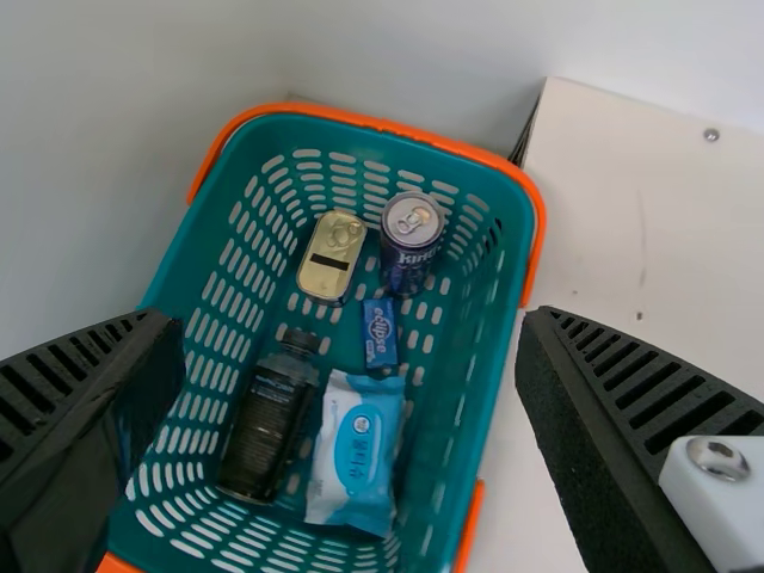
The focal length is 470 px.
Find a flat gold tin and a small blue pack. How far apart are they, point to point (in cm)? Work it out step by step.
Flat gold tin: at (331, 254), depth ≈ 50.7 cm
Small blue pack: at (379, 332), depth ≈ 50.5 cm
Offset in the image plane ≈ 9.9 cm
Depth offset = 50.7 - 50.5 = 0.2 cm
Straight-line distance = √(offset in the image plane² + depth offset²) = √(9.9² + 0.2²) = 9.9 cm
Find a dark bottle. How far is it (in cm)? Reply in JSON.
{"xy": [269, 418], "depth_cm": 43.4}
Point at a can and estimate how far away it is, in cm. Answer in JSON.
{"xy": [410, 245], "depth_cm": 40.2}
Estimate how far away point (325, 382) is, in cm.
50.7
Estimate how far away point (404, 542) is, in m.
0.372
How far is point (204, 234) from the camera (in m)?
0.367
